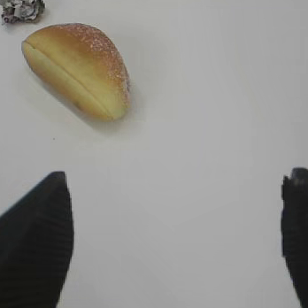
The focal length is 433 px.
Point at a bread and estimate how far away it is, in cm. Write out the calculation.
Pixel: (78, 69)
Opposite edges: (40, 29), (129, 103)
Apparent size = √((129 − 40)² + (103 − 29)²) = 116 px
True size ≈ 10.3 cm
Depth = focal length × true size ÷ apparent size = 433 × 10.3 ÷ 116 = 38.4 cm
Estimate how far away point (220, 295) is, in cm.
31.1
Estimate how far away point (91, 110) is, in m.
0.364
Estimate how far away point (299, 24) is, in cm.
47.6
